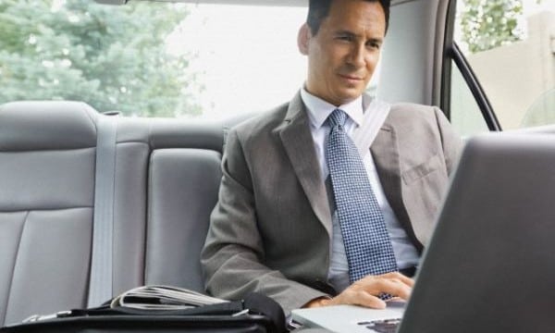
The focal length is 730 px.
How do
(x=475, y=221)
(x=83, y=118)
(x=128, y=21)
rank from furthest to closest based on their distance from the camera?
1. (x=128, y=21)
2. (x=83, y=118)
3. (x=475, y=221)

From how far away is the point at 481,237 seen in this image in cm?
57

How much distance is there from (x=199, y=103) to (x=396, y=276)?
3.97 feet

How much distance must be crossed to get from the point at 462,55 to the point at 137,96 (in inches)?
43.4

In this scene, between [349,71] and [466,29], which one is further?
[466,29]

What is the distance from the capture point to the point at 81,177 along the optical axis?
2.03 m

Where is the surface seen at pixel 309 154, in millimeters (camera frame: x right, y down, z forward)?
(79, -31, 1811)

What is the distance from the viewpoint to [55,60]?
257 cm

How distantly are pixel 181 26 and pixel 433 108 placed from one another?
864 mm

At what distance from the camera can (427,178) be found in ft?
6.11

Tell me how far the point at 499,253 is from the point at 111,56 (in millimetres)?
2280

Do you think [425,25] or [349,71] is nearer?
[349,71]

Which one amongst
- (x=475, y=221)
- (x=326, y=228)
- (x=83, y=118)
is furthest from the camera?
(x=83, y=118)

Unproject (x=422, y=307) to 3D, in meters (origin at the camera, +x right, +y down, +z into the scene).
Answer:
(0.12, 0.11, 0.59)

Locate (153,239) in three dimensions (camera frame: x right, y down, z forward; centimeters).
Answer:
(-34, 20, 198)

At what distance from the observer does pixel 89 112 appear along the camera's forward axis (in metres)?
2.09

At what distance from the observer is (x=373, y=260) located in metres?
1.71

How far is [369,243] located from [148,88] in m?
1.19

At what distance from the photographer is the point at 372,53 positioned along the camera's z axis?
1902mm

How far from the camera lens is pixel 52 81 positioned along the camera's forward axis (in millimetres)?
2502

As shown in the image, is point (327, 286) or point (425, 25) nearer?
point (327, 286)

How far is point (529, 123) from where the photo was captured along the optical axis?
215 centimetres

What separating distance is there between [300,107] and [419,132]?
321 mm
